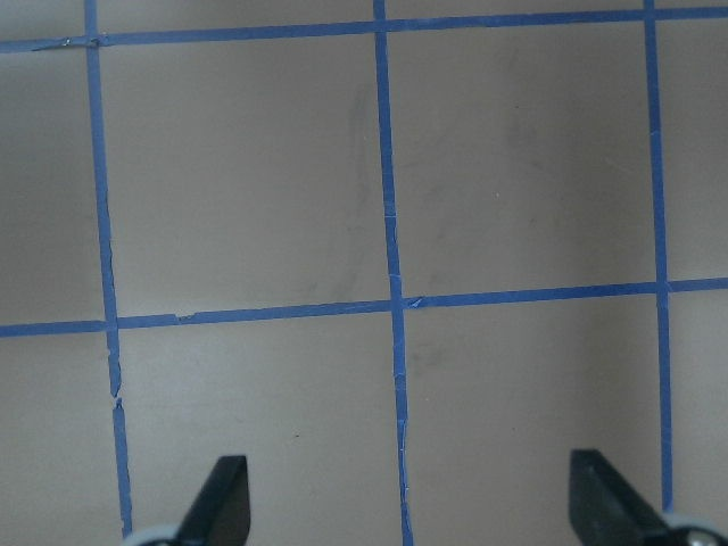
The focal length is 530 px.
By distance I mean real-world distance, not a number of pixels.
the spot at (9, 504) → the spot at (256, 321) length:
262mm
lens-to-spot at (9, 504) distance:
447mm
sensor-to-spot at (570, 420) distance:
465mm
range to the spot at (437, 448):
461mm
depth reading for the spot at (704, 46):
453mm
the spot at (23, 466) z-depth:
446mm
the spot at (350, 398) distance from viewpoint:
456mm
